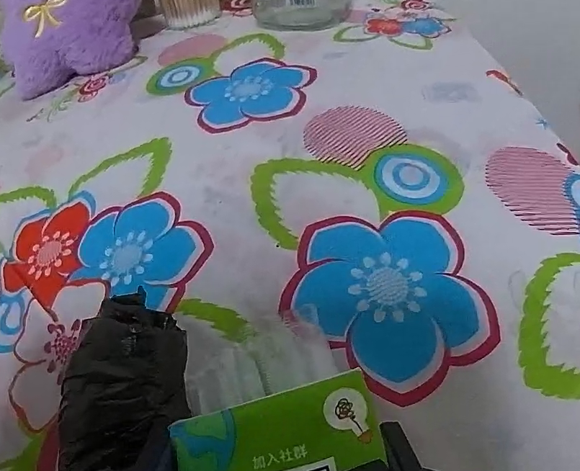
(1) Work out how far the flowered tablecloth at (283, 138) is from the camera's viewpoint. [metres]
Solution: 0.241
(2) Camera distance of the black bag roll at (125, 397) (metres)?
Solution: 0.116
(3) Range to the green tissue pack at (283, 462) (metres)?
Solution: 0.091
